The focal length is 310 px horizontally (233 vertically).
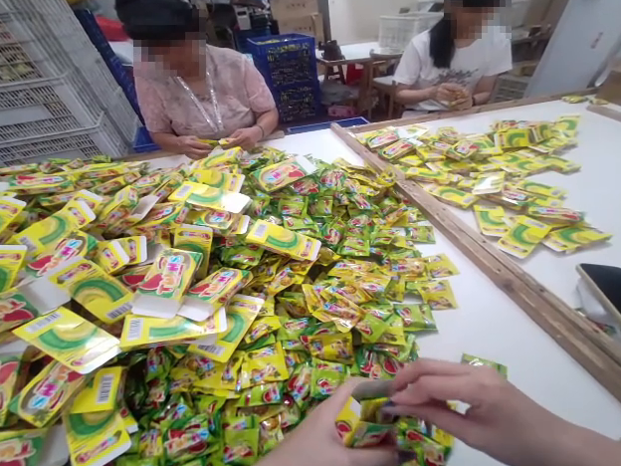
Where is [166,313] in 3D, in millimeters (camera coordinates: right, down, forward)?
(-191, 140, 411)

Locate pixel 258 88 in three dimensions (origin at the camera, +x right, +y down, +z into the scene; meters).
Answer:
(-0.179, -0.656, 1.049)

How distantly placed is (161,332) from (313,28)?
187.53 inches

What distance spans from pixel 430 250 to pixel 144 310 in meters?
0.52

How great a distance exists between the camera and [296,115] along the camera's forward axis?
118.04 inches

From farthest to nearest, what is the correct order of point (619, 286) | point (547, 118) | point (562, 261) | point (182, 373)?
point (547, 118) > point (562, 261) > point (619, 286) > point (182, 373)

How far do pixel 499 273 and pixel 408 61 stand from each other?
120.6 centimetres

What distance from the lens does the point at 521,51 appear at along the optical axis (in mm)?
3647

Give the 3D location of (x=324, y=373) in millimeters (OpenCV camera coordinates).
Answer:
(17, 244, 414)

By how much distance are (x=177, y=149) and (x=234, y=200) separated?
0.58 m

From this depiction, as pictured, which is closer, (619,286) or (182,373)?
(182,373)

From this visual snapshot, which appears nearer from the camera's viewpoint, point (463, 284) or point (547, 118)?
point (463, 284)

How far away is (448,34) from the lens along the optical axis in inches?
45.57

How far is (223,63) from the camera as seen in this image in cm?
99.3

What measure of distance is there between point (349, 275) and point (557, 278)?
377 millimetres

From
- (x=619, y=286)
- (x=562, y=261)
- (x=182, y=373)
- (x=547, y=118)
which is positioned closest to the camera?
(x=182, y=373)

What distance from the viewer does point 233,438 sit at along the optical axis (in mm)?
371

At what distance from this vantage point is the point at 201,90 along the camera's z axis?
3.391 ft

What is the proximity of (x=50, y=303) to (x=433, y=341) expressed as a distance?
1.772 feet

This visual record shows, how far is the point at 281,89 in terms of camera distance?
9.053ft

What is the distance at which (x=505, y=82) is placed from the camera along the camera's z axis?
289.8cm

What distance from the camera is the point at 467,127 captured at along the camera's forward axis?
112.5 cm
